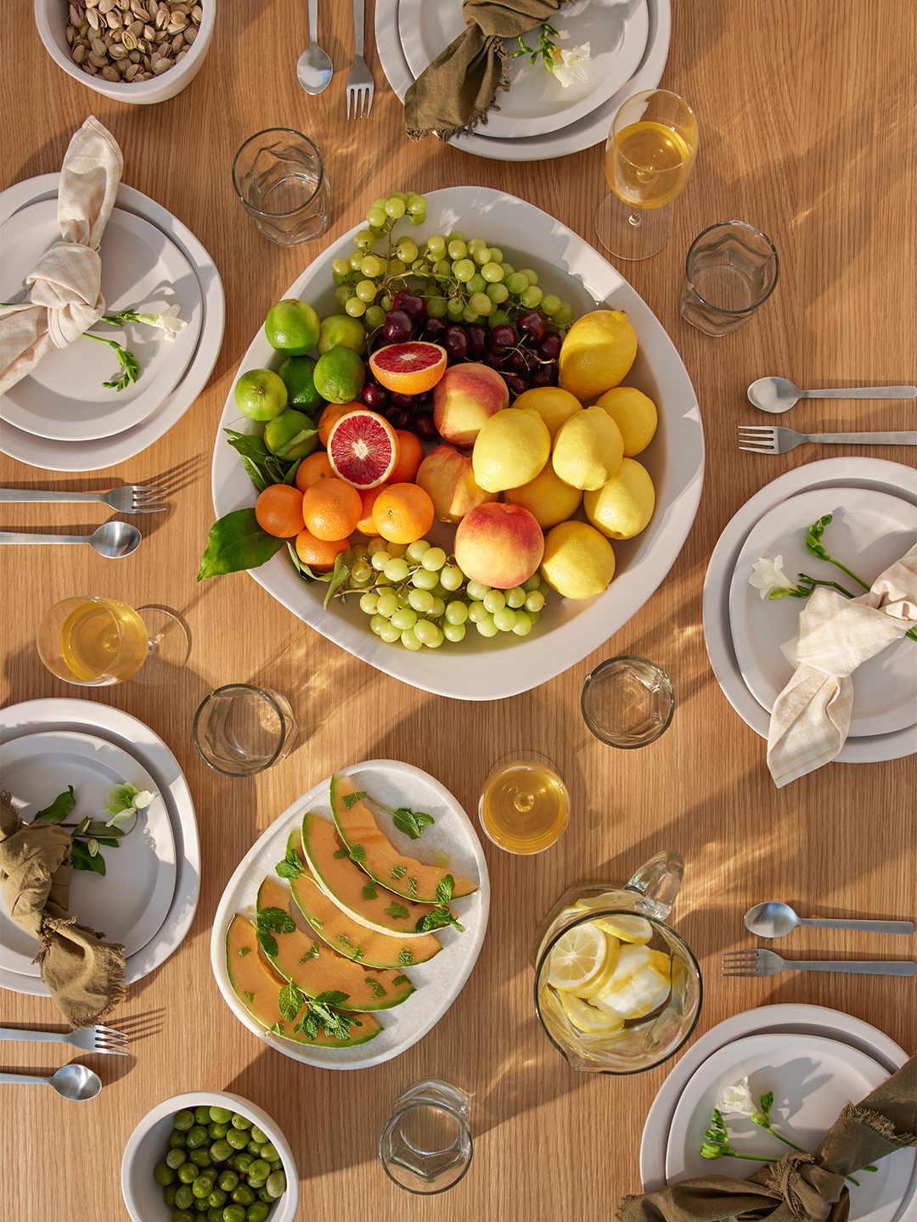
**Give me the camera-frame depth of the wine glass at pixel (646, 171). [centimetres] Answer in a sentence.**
I'd say 78 centimetres.

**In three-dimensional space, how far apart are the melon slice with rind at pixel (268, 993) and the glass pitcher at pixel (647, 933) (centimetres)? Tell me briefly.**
33 centimetres or so.

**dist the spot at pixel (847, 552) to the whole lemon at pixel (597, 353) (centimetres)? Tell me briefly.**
Close to 28 centimetres.

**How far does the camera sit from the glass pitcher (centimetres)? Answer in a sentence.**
The camera is 72 centimetres from the glass pitcher.

